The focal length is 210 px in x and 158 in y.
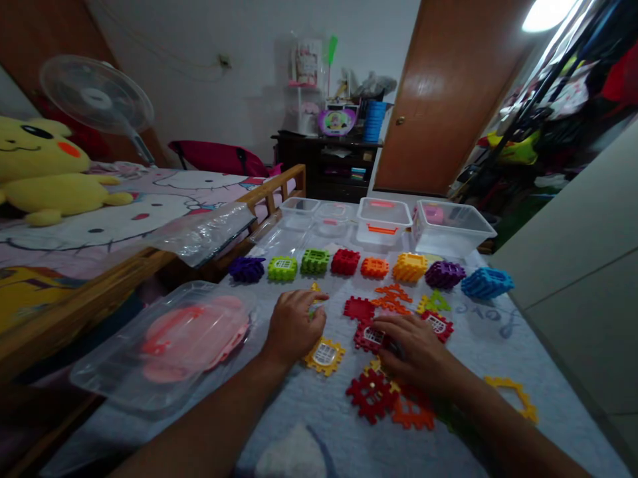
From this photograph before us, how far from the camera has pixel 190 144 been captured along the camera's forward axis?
1.240 meters

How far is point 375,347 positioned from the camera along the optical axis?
1.051ft

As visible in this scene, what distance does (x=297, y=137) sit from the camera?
1781mm

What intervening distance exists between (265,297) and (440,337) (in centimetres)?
31.9

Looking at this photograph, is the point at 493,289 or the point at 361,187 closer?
the point at 493,289

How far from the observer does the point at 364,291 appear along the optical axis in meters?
0.424

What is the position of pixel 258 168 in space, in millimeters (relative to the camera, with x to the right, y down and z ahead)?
(-371, -581, 1291)

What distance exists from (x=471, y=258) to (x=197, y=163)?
4.995 ft

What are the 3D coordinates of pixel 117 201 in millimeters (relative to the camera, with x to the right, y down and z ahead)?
(-820, -205, 901)

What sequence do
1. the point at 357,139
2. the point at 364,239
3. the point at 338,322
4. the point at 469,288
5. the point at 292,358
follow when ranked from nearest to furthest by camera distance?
the point at 292,358, the point at 338,322, the point at 469,288, the point at 364,239, the point at 357,139

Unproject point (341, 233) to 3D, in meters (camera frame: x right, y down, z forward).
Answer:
(0.068, -0.021, 0.619)

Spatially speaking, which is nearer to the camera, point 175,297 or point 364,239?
point 175,297

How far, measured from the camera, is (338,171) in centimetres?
188.1

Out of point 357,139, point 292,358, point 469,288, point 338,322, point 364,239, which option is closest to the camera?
point 292,358

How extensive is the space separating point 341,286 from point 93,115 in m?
1.753

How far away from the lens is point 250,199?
644 millimetres

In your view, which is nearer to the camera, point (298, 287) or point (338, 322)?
point (338, 322)

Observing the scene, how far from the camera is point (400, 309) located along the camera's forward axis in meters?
0.384

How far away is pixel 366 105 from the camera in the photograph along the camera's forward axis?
1617 mm

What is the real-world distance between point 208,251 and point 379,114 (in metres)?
1.843

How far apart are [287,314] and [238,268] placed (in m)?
0.175

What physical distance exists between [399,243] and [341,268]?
0.810 ft

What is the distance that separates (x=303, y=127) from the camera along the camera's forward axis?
1.808 m
